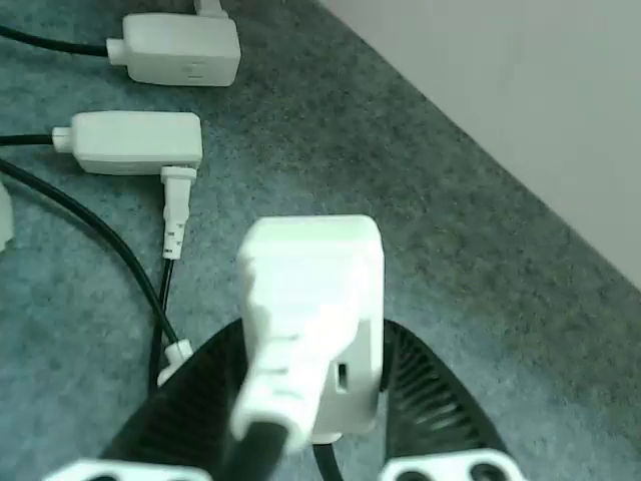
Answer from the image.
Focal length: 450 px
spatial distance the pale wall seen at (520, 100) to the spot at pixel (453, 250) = 3.6 inches
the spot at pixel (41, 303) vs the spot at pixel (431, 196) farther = the spot at pixel (431, 196)
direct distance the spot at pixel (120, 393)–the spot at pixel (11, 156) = 4.3 inches
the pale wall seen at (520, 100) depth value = 9.9 inches
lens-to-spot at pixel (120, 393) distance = 7.3 inches
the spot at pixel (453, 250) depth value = 10.7 inches
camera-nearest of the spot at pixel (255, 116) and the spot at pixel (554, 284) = the spot at pixel (255, 116)
